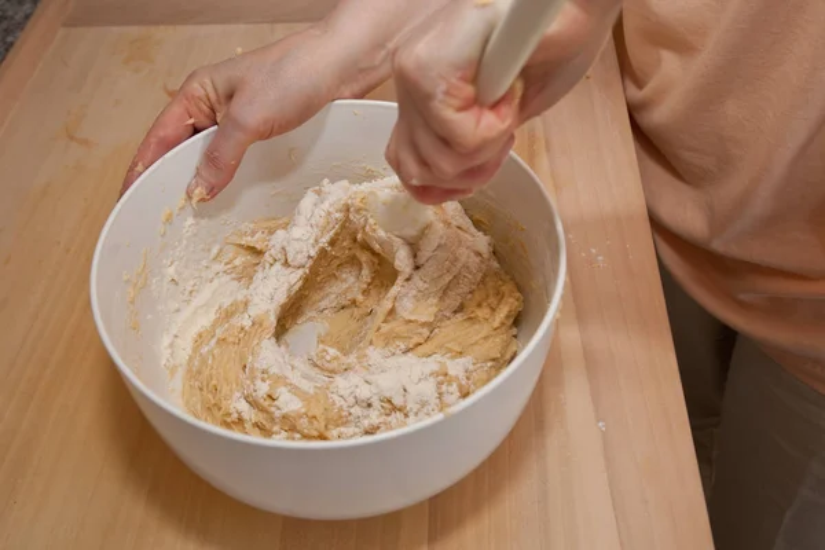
The span of the bowl rim at (345, 442) from edge to edge is 0.255 metres.
The photo places the bowl rim at (345, 442) at a depth of 0.619 metres.
